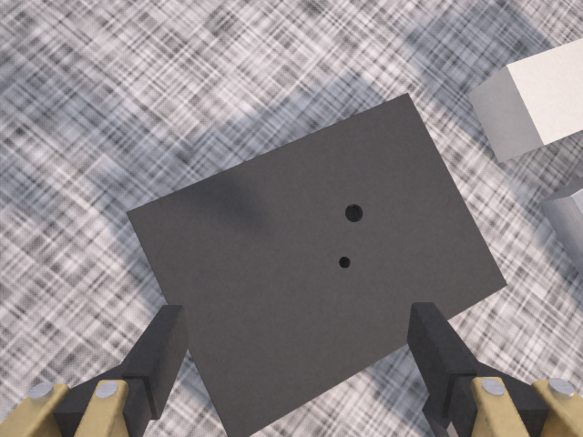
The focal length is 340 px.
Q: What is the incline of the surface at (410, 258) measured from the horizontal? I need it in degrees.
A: 0
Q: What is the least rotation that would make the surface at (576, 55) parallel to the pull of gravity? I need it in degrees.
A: 90
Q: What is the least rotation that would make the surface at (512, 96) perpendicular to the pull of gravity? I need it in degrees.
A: 90
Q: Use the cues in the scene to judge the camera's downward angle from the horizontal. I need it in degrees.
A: 79
